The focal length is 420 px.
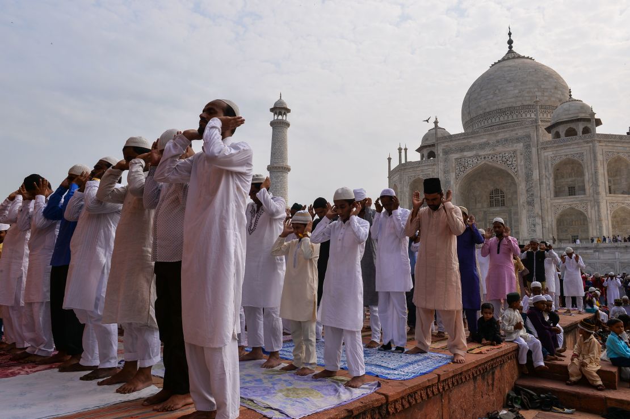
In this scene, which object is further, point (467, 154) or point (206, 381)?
point (467, 154)

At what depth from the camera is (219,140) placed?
2211 mm

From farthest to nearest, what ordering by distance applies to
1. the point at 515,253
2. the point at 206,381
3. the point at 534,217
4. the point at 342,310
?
the point at 534,217 > the point at 515,253 > the point at 342,310 > the point at 206,381

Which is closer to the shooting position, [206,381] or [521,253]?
[206,381]

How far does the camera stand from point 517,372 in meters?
4.86

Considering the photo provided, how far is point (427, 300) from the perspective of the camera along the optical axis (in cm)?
395

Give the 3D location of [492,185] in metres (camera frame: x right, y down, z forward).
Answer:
(10.54, -1.45, 25.02)

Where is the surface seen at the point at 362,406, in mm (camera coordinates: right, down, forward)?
(276, 1152, 2455)

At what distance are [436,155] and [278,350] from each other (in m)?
22.3

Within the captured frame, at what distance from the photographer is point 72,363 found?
10.8ft

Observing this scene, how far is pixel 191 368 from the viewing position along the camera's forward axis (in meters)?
2.12

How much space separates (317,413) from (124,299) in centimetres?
140

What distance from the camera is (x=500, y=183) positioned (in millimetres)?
24750

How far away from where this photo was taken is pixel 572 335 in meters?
7.20

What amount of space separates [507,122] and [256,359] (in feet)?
85.8

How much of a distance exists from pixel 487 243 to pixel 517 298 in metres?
1.28

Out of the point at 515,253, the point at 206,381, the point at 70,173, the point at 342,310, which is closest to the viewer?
the point at 206,381

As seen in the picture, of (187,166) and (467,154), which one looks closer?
(187,166)

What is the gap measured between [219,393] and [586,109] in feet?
87.5

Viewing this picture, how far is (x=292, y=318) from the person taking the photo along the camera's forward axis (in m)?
3.37

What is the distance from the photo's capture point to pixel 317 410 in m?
2.30

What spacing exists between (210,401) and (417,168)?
80.1 feet

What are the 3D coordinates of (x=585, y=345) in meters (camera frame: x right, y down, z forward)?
(2.97, 1.49, 4.62)
